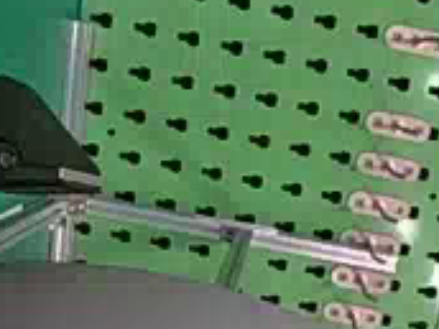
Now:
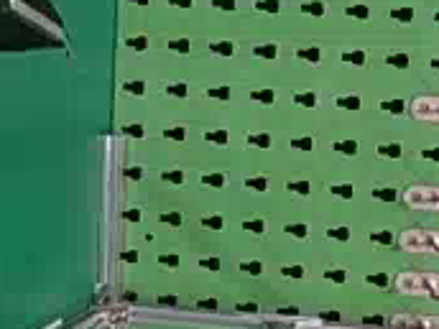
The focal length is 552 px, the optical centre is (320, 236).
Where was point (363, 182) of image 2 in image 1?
[330, 102]
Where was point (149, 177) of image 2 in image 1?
[115, 70]
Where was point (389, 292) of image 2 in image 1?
[341, 209]
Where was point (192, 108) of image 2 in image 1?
[165, 4]
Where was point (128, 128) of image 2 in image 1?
[97, 17]
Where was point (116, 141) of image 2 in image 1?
[83, 28]
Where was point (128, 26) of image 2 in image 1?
out of view
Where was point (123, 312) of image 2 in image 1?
[81, 204]
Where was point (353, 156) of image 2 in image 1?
[323, 75]
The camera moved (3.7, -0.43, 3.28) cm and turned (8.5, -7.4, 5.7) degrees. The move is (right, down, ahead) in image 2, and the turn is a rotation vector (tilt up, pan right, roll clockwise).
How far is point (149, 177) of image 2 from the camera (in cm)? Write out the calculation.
In image 1: (115, 70)
Lens distortion: small
Corrected for the turn = (115, 70) rotated by (-8.5, 7.4, -5.7) degrees = (187, 177)
Shift in x = 187 − 149 = 38 px
Pixels from centre = 187 − 320 = -133 px
Depth = (focal length × move right − pixels from centre × move ahead) / shift = (552 × 3.7 − (-133) × 3.28) / 38 = (2042.4 − (-436.24)) / 38 = 2478.64 / 38 = 65.2 cm
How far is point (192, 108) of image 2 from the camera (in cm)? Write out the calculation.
In image 1: (165, 4)
Lens distortion: small
Corrected for the turn = (165, 4) rotated by (-8.5, 7.4, -5.7) degrees = (228, 112)
Shift in x = 228 − 192 = 36 px
Pixels from centre = 228 − 320 = -92 px
Depth = (focal length × move right − pixels from centre × move ahead) / shift = (552 × 3.7 − (-92) × 3.28) / 36 = (2042.4 − (-301.76)) / 36 = 2344.16 / 36 = 65.1 cm
